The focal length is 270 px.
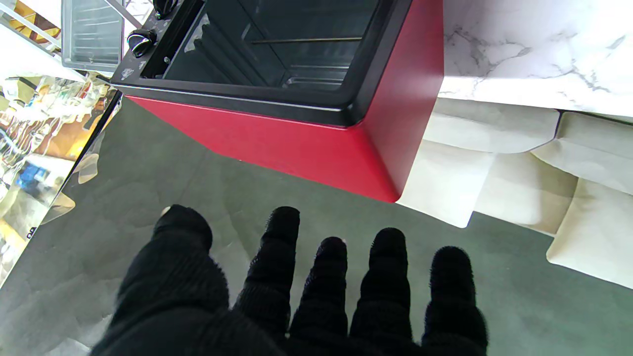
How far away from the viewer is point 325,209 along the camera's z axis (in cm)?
60.8

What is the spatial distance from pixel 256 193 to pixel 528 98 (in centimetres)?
54.7

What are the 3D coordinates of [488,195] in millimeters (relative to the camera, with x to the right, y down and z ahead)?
(314, 11, 476)

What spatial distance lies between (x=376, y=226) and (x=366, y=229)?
2.3cm

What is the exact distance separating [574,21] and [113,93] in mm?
1831

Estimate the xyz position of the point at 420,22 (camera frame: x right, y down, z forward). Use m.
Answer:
(0.087, -0.132, 0.212)

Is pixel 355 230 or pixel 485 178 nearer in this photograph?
pixel 485 178

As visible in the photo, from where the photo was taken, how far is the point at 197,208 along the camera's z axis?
2.316 feet

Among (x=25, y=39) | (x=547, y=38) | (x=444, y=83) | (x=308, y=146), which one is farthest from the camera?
(x=25, y=39)

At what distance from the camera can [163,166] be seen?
0.786m

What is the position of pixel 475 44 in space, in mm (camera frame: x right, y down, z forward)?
(185, -163, 301)

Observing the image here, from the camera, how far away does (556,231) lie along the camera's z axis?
0.425m

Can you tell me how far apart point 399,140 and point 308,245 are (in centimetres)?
40.0

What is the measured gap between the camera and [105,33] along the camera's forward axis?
41.6 centimetres

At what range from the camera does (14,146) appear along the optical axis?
5.855 ft

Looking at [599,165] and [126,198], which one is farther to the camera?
[126,198]

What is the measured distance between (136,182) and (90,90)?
125.1 cm

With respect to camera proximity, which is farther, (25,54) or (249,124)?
(25,54)

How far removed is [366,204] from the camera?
0.575 meters

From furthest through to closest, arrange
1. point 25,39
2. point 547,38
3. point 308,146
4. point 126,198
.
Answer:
1. point 25,39
2. point 126,198
3. point 547,38
4. point 308,146

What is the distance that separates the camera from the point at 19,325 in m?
0.730

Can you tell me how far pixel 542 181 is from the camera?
44.9cm

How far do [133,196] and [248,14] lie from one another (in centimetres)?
64.8
